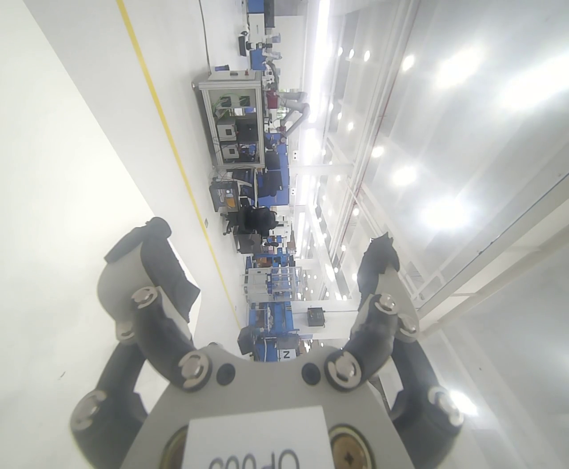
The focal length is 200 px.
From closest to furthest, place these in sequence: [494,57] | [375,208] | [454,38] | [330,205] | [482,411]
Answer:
[494,57], [454,38], [482,411], [375,208], [330,205]

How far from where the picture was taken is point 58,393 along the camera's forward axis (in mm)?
310

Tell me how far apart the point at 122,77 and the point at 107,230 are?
1.640 meters

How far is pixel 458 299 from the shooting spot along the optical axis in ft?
12.234

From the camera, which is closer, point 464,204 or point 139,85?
point 139,85

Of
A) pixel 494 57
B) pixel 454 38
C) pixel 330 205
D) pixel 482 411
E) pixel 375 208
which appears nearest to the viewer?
pixel 494 57

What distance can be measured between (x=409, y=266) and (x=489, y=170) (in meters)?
2.603

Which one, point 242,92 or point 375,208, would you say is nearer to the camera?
point 242,92

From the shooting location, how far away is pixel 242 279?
17.782 ft

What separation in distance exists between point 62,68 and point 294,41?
6.151 meters

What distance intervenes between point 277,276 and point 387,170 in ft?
13.242

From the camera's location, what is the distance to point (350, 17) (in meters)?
4.586

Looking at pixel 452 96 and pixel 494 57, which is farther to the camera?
pixel 452 96

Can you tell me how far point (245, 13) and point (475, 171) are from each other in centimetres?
474.0

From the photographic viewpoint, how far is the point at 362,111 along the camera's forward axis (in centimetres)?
502.0

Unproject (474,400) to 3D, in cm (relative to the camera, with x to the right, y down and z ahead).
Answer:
(360.6, 302.2, 356.4)

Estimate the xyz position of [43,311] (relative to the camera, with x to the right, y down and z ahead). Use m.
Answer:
(-0.338, 0.115, 0.291)

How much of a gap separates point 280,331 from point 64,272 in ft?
19.628

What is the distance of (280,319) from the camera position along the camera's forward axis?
581.4cm

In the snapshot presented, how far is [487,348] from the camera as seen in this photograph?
3.440m

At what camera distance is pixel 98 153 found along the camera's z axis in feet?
1.290

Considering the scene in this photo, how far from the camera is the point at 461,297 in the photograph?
368.7 cm

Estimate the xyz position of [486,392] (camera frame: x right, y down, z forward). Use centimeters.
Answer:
(370.1, 278.1, 344.3)
